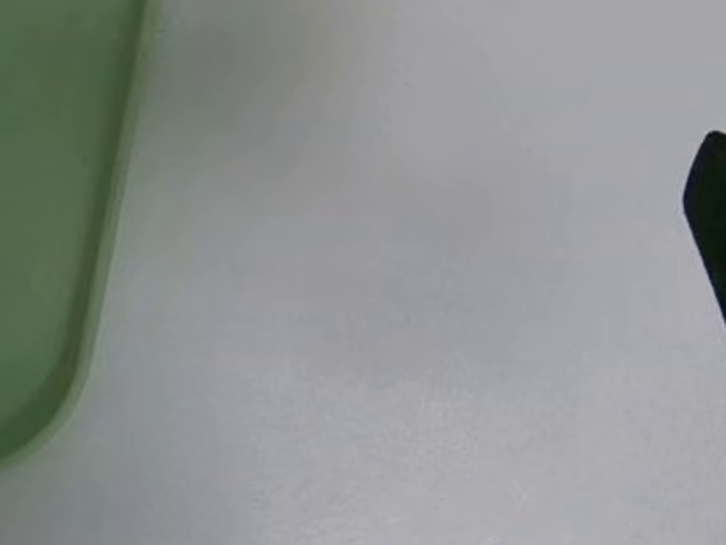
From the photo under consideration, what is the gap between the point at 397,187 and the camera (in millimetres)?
271

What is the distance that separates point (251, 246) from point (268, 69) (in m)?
0.04

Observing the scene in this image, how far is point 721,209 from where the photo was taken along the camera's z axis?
0.386 feet

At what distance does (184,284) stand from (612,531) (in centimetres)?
11.5

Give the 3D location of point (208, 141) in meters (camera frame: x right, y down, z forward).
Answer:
(-0.036, -0.030, 0.263)

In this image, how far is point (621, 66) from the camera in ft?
0.91

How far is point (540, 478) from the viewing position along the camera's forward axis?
0.28 meters

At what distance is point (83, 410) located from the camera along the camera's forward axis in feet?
0.85

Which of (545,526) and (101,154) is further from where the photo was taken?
(545,526)

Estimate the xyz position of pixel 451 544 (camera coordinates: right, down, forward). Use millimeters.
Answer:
(19, 63, 277)

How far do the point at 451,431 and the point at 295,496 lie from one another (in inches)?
1.55

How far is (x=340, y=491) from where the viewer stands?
10.70 inches

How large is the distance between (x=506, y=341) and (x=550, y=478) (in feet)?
0.11

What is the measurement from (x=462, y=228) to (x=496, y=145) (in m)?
0.02

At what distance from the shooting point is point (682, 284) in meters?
0.28

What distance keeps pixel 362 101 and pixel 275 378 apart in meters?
0.07

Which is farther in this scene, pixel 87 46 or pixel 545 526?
pixel 545 526

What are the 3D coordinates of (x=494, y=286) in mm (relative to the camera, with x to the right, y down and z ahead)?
(29, 3, 276)

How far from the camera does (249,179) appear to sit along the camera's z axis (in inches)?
10.43

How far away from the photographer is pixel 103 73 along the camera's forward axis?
0.26 meters
